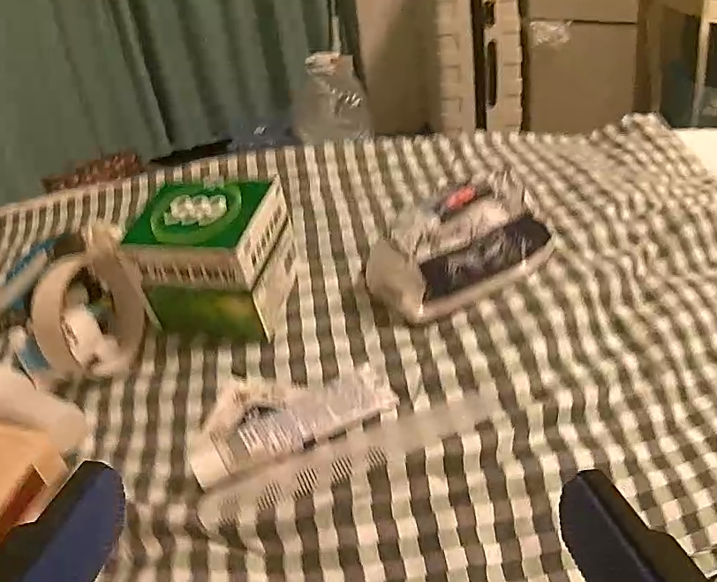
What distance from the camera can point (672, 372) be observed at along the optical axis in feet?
0.912

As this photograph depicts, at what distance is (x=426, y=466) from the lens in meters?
0.247

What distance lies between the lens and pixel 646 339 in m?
0.298

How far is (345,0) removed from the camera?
68.95 inches

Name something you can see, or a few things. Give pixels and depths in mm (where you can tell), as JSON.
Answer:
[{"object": "foil-and-dark packet", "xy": [460, 257], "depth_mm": 326}, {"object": "clear ruler", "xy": [345, 464]}, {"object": "crumpled tube", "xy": [292, 429], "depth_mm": 268}]

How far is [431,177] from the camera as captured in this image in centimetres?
46.6

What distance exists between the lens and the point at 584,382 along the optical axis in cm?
27.7

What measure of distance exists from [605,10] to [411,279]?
1.560 metres

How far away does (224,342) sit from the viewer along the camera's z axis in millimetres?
340

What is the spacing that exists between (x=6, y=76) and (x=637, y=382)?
60.29 inches

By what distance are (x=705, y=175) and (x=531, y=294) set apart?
269 millimetres

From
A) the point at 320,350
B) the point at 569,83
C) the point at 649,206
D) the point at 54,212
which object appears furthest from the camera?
the point at 569,83

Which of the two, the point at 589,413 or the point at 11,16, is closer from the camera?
the point at 589,413

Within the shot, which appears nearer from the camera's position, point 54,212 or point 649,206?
point 649,206

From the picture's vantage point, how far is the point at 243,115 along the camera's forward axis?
205.8 cm

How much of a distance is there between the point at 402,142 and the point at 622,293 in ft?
0.861

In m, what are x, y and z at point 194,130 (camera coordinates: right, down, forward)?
(-0.659, -0.655, 2.078)

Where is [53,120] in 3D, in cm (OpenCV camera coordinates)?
(-91.6, -52.7, 140.7)
